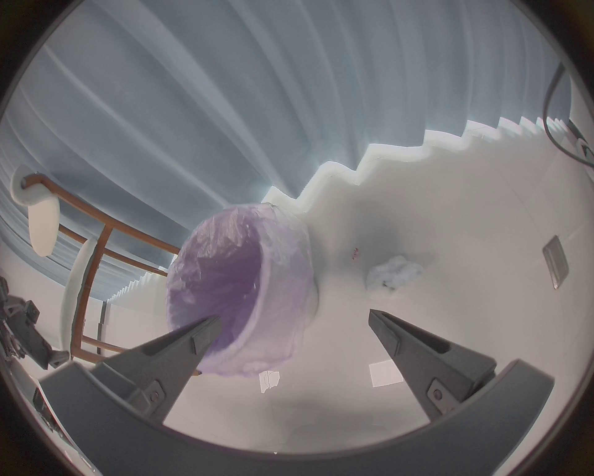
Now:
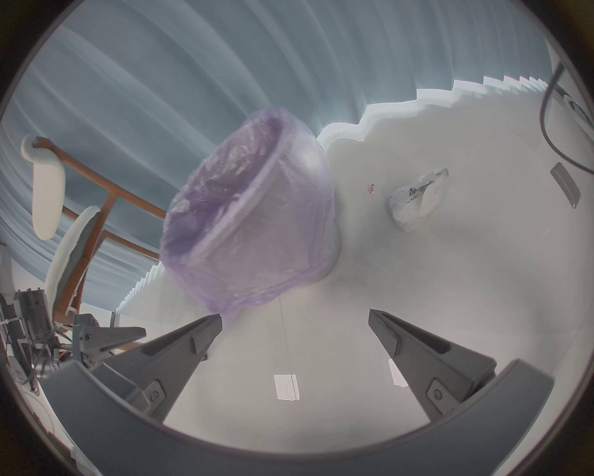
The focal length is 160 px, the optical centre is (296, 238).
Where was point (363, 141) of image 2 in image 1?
[358, 186]
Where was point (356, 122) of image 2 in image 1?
[354, 168]
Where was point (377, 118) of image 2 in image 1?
[378, 160]
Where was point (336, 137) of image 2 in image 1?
[332, 176]
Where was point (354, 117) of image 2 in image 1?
[352, 163]
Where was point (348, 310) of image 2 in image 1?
[317, 362]
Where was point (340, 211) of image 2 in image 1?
[322, 272]
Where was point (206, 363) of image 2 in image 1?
[201, 379]
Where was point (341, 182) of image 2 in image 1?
[328, 237]
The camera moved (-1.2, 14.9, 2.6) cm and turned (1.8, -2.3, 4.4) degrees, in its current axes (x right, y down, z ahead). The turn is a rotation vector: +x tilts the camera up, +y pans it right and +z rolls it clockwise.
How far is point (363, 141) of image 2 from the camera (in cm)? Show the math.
In image 1: (358, 186)
Lens distortion: too large to triangulate
Depth by eye ~ 41.9 cm
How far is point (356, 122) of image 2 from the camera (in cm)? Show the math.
In image 1: (354, 168)
Lens distortion: too large to triangulate
Depth by eye ~ 41.4 cm
